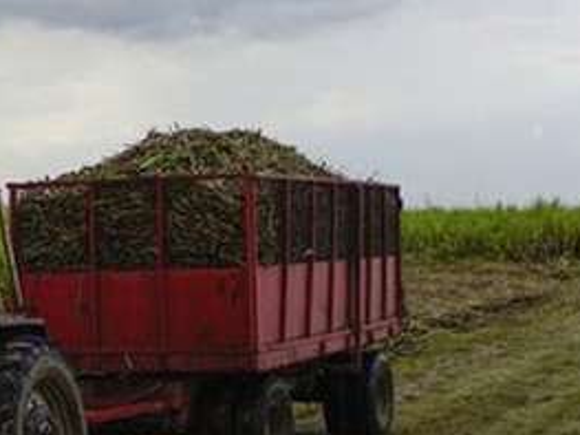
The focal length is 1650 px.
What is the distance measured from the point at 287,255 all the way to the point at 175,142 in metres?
1.73

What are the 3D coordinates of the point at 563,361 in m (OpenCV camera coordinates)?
(3.22, 1.69, 20.00)

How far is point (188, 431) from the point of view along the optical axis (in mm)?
11878

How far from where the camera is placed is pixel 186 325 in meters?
11.6

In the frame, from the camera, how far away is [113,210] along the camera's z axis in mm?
12027

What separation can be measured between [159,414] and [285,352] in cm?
105

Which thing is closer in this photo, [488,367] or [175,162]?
[175,162]

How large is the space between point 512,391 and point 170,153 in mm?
5708

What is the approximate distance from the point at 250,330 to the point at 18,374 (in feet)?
8.08

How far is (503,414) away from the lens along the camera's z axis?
15.5 m

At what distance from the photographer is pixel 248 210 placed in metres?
11.2

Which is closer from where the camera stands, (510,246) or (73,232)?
(73,232)

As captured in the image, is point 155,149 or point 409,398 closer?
point 155,149

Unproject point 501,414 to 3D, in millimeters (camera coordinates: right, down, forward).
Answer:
(1942, 1813, 15568)

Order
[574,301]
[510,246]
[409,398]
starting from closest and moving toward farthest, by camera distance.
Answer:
[409,398]
[574,301]
[510,246]

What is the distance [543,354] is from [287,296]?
30.4 ft

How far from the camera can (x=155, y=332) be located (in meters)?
11.6

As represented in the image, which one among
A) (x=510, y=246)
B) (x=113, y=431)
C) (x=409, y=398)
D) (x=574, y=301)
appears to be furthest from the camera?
(x=510, y=246)

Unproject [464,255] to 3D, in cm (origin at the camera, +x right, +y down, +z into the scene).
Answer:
(413, 89, 4005)

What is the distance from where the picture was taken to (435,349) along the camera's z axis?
22287 millimetres

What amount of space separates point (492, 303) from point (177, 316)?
18023mm

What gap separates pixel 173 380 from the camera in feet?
38.5

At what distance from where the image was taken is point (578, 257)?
146 ft
